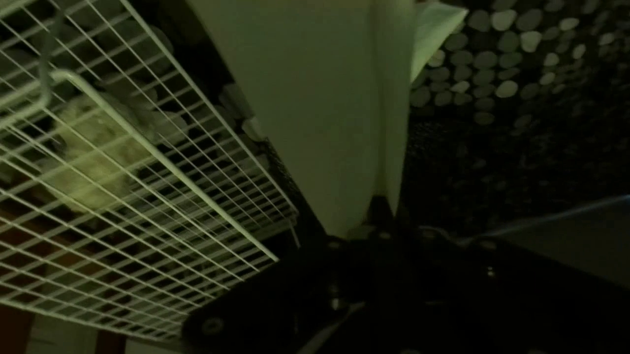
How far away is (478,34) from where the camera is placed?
626 mm

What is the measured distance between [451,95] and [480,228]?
0.521m

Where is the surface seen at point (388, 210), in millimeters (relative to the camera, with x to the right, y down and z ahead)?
(29, 13, 148)

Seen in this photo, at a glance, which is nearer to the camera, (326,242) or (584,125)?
(326,242)

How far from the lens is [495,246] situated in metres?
0.118

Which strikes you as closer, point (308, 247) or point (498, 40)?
point (308, 247)

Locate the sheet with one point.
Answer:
(320, 108)

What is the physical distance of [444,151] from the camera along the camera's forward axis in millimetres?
824

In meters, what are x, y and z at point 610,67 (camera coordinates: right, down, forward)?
(0.566, -0.215, 0.700)

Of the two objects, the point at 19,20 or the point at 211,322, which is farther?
the point at 19,20

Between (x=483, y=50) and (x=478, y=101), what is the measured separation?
113mm

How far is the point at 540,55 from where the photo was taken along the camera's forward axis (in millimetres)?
668

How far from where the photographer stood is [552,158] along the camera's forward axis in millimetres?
873

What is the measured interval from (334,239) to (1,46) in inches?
21.84

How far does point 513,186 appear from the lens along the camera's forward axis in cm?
94.1

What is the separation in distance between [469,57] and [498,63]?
0.062 metres

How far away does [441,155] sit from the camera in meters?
0.831

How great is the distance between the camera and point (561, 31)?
2.085ft
